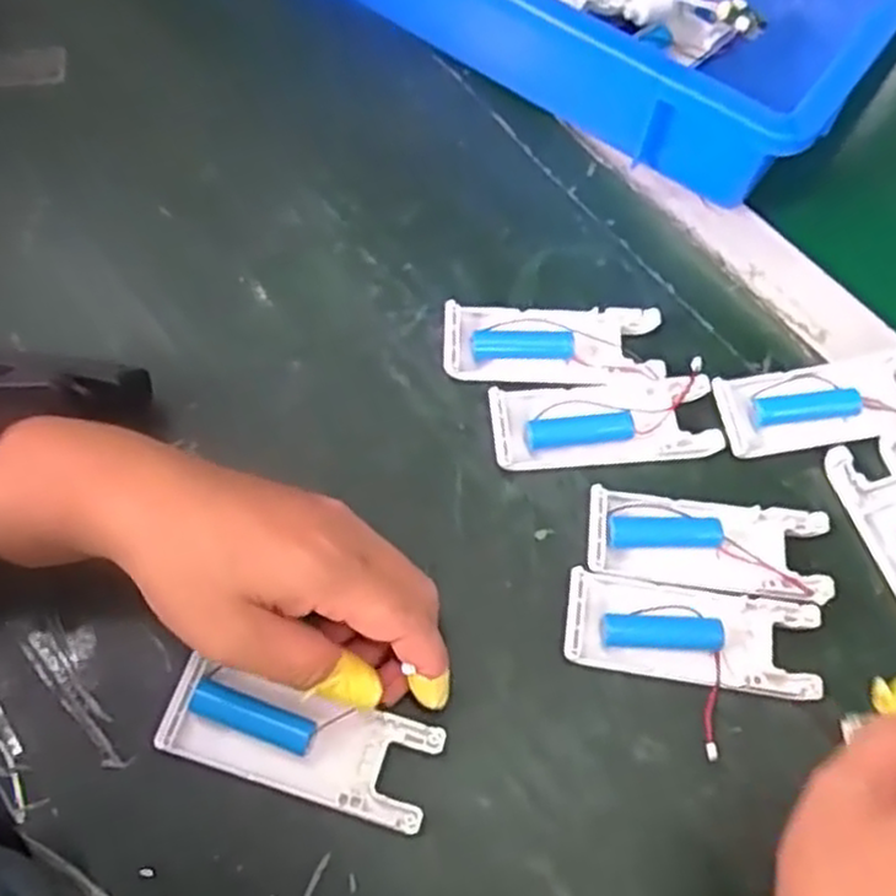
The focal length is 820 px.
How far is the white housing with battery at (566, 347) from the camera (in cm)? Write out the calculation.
Endpoints: (443, 355), (664, 364)
Actual span ≈ 10.9 cm
Span in the image = √((664 − 443)² + (364 − 355)²) = 221 px
Depth = focal length × actual span / span in the image = 820 × 10.9 / 221 = 40.4 cm
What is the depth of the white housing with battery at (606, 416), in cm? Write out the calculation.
Endpoints: (494, 446), (722, 431)
Actual span ≈ 10.7 cm
Span in the image = √((722 − 494)² + (446 − 431)²) = 228 px
Depth = focal length × actual span / span in the image = 820 × 10.7 / 228 = 38.5 cm
